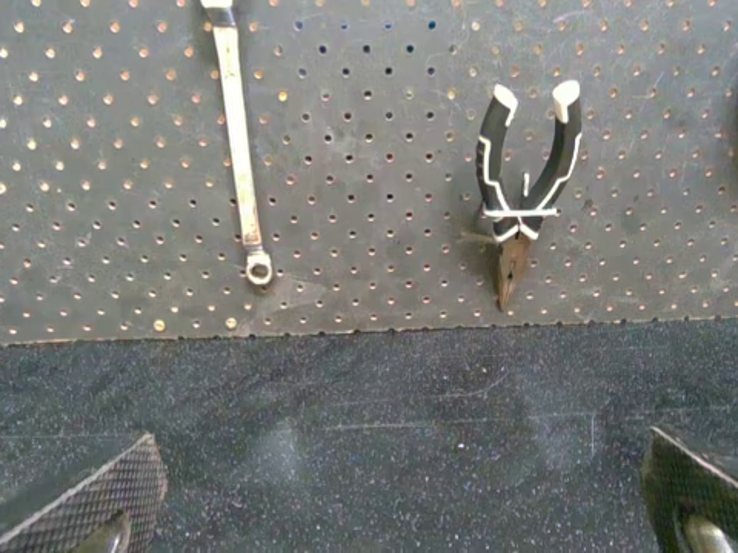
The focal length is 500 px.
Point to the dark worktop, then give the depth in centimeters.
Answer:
[402, 415], 30.4 centimeters

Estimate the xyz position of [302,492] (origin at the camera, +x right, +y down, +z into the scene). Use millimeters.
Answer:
(-35, 113, 260)

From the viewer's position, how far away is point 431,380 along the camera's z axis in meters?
0.330

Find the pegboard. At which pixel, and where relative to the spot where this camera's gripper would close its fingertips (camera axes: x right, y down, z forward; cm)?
[93, 231], offset (-18.8, -6.6, 24.2)

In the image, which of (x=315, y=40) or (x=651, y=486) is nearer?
(x=651, y=486)

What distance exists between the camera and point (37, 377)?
0.343 meters

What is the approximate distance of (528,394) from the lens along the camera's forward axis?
12.45 inches

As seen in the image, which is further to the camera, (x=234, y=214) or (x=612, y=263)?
(x=612, y=263)

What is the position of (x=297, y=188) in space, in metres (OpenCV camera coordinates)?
(-0.046, -0.058, 0.328)

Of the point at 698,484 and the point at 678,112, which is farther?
the point at 678,112

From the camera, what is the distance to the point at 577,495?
0.830 feet

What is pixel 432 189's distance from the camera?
13.04 inches

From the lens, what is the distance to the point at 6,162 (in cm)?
31.8

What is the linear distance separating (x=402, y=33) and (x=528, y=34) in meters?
0.075

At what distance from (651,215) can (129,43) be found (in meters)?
0.353

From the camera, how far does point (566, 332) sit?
0.369 m

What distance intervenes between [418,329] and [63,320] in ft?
0.849

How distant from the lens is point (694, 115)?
314 millimetres

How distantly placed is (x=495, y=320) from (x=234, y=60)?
0.250 metres

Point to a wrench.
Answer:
(236, 139)
